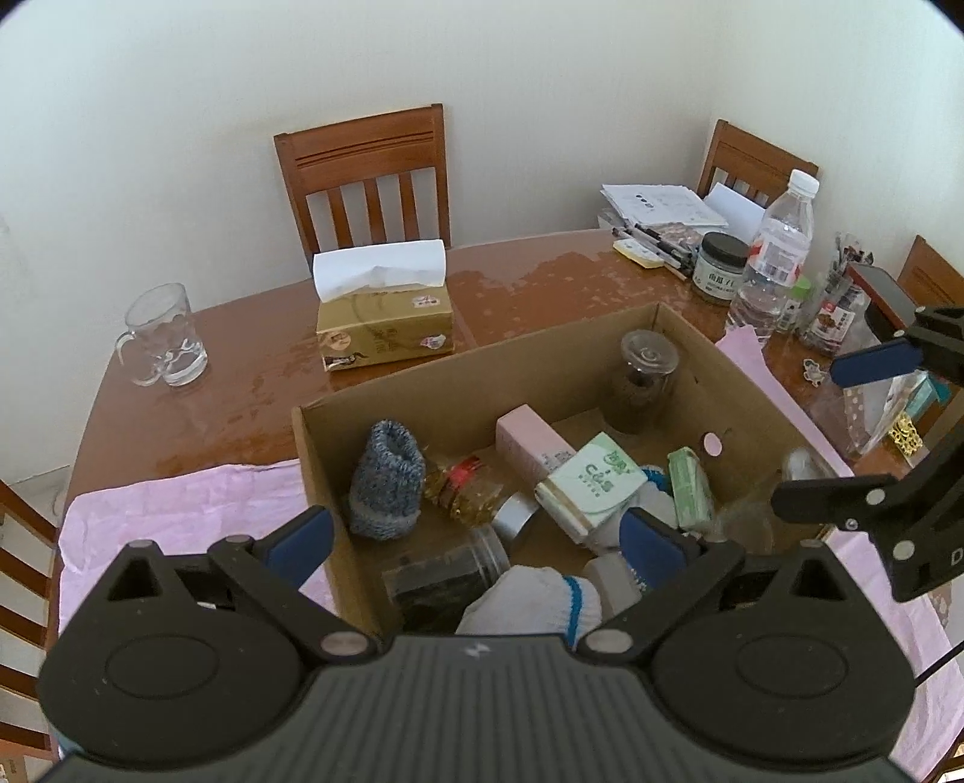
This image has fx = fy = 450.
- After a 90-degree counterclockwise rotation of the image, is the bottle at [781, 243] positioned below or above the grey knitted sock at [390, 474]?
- above
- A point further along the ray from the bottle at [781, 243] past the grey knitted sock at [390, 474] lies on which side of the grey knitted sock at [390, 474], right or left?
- left
